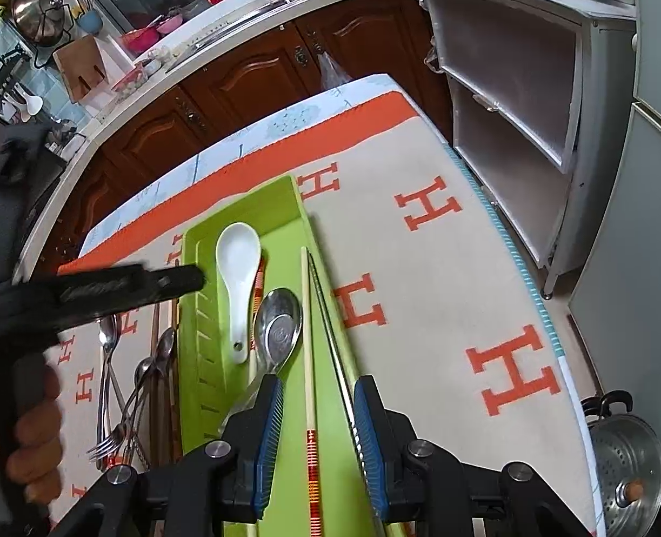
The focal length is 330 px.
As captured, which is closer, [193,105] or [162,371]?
[162,371]

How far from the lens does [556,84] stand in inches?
16.03

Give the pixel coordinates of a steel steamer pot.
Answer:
[627,470]

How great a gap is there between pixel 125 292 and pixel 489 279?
0.213 metres

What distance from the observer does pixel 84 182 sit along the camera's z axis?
0.759 meters

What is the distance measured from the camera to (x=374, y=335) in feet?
0.721

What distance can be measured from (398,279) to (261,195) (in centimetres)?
14.2

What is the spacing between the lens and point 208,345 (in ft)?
0.802

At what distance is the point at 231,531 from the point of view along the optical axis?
15.7 centimetres

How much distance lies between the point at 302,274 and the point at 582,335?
0.749 m

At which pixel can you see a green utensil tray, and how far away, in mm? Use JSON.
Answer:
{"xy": [243, 205], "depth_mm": 291}

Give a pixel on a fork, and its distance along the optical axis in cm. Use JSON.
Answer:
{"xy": [108, 443], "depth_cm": 24.5}

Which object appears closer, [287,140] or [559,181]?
[287,140]

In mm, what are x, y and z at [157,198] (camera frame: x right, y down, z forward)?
(-288, -125, 497)

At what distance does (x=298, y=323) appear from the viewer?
9.21 inches

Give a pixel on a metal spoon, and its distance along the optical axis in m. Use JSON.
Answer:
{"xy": [281, 330], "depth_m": 0.236}

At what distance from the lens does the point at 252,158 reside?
41.5cm

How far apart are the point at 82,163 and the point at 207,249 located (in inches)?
32.47

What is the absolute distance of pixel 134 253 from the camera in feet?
1.358

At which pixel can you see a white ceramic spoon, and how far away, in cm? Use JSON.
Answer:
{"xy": [238, 270], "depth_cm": 28.5}

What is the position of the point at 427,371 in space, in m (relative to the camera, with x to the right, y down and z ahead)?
(0.060, 0.062, 0.192)

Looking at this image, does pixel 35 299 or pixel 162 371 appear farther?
pixel 162 371
